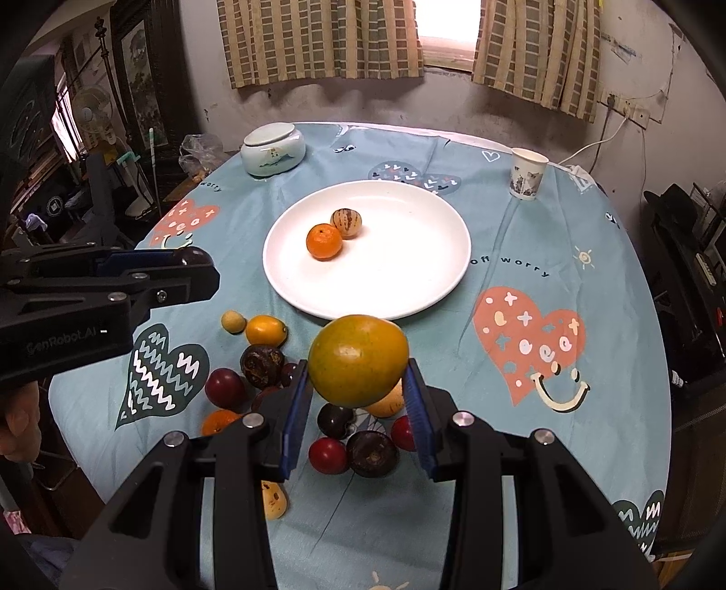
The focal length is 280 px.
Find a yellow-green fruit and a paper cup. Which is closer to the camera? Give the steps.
Yellow-green fruit: pixel (359, 355), depth ≈ 10.1 cm
Paper cup: pixel (527, 164), depth ≈ 36.9 cm
Compare the depths: 10.1 < 36.9
Closer: yellow-green fruit
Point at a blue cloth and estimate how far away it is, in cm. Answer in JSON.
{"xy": [561, 253], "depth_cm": 33.2}
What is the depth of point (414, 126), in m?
0.99
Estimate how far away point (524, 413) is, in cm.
22.2
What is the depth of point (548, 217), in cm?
38.5
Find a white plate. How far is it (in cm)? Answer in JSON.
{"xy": [409, 254], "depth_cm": 34.4}
